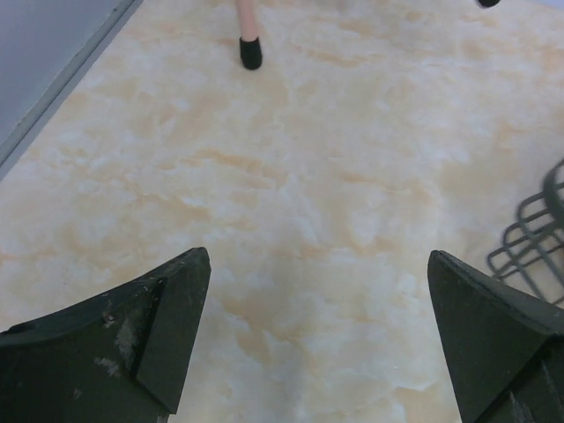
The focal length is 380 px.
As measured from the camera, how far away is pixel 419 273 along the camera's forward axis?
26.6cm

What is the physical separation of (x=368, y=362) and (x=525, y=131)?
10.03 inches

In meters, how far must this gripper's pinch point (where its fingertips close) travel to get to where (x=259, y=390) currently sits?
0.12

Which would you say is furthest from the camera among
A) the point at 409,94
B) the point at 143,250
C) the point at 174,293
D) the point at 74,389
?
the point at 409,94

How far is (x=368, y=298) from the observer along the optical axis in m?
0.26

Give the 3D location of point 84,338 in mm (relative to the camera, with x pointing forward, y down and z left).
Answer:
(74, 24, 37)

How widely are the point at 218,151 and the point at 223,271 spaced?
100 mm

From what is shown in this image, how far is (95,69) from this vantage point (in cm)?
34.2

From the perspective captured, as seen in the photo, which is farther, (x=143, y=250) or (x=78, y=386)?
(x=143, y=250)

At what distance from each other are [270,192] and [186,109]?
4.14 inches

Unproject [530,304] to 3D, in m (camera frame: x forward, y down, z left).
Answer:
(0.086, 0.022, -0.060)

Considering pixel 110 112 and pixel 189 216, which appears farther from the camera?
pixel 110 112

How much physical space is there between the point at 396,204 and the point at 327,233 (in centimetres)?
6.1

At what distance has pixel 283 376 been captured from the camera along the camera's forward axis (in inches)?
9.23

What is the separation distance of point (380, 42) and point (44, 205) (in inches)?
12.81

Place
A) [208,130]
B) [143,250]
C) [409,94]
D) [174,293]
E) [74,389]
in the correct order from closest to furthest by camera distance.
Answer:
[74,389] → [174,293] → [143,250] → [208,130] → [409,94]

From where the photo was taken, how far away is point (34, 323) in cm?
8.3

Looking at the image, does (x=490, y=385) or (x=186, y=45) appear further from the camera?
(x=186, y=45)

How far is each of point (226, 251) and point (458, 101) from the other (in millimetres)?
252

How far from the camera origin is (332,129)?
1.056 feet

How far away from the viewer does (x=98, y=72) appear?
1.117 feet

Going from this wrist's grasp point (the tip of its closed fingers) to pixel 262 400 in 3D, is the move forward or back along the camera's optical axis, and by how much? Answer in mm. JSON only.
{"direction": "forward", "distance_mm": 80}

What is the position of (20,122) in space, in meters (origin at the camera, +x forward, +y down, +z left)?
(0.328, -0.072, 0.212)

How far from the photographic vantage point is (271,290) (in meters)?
0.26

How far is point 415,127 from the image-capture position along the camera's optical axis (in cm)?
32.6

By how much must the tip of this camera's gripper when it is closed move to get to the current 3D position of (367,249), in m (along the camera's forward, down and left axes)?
(0.125, 0.009, -0.050)

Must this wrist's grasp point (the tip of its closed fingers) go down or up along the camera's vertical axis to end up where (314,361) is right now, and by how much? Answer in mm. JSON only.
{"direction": "down", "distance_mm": 75}
